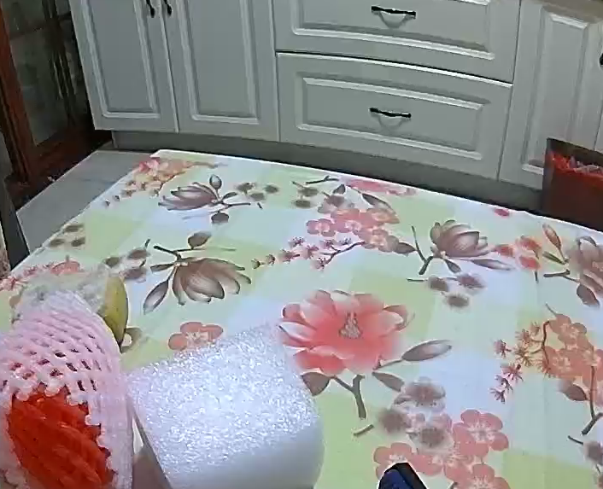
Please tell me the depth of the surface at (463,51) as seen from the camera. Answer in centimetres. 144.9 centimetres.
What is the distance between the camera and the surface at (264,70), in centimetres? 166.2 centimetres.
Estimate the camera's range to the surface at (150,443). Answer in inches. 7.1 inches.
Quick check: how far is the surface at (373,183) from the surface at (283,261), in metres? 0.144 metres.
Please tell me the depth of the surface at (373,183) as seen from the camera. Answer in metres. 0.467 metres.
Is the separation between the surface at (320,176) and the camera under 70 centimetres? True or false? True.
